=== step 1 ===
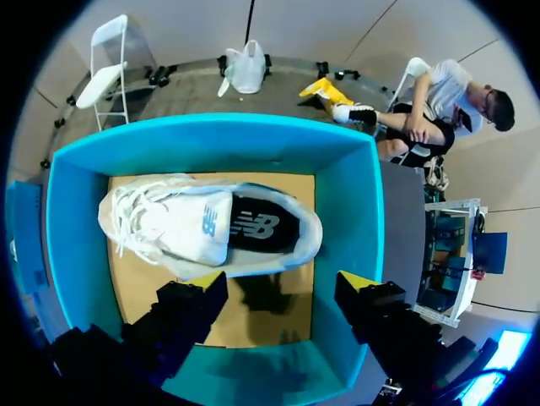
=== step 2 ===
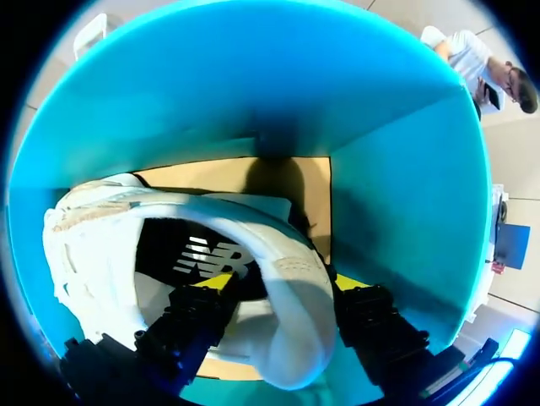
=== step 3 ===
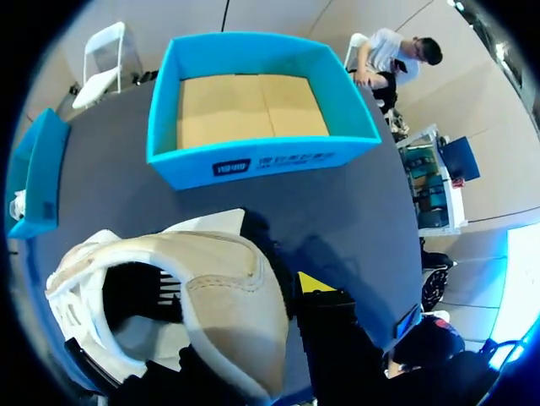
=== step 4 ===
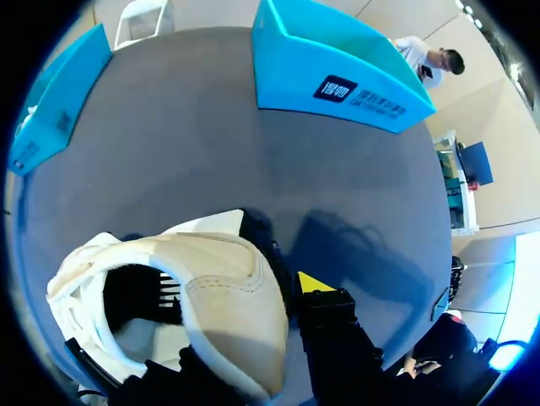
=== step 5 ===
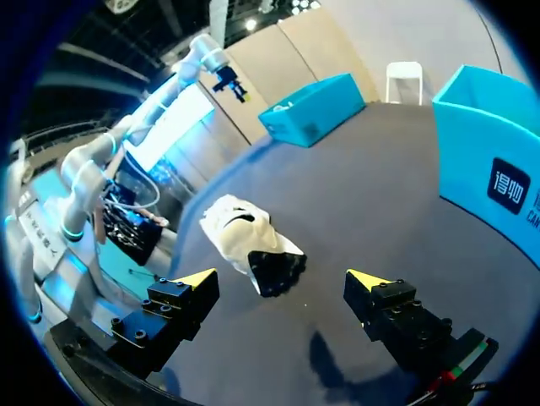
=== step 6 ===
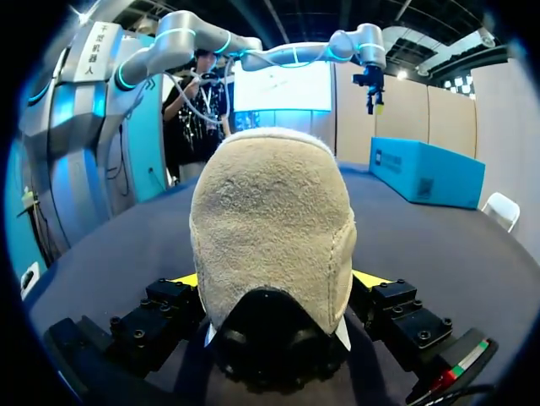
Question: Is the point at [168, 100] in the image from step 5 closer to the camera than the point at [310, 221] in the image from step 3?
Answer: no

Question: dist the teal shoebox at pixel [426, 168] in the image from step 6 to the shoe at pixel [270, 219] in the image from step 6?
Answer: 0.415 m

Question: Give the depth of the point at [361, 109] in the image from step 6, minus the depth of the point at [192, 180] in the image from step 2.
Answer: 1.606 m

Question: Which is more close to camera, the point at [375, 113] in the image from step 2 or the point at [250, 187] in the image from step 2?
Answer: the point at [375, 113] in the image from step 2

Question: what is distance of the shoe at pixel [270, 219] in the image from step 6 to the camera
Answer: 0.051 m

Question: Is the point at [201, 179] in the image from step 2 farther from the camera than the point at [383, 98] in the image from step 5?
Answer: no

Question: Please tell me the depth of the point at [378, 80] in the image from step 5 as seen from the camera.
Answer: 1.458 m

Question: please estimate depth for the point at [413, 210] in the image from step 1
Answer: 0.333 m

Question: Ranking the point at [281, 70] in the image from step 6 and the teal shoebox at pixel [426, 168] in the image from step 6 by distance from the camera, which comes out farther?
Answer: the point at [281, 70] in the image from step 6

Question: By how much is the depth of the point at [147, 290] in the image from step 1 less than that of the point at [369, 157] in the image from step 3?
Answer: 0.254 m

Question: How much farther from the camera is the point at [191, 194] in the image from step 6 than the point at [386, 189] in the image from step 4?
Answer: 0.072 m

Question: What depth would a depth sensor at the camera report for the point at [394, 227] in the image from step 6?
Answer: 0.235 m

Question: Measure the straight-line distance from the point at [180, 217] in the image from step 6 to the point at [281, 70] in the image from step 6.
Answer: 1.921 m

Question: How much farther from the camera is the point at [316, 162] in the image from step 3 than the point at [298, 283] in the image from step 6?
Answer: 0.287 m

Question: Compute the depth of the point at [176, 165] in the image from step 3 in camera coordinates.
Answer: 0.188 m

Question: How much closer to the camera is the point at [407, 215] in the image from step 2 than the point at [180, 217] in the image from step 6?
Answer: 0.206 m

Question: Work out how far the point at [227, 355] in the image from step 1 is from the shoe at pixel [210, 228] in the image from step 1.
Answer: 0.225 m

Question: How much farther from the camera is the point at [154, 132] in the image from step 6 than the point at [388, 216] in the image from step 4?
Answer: 1.605 m

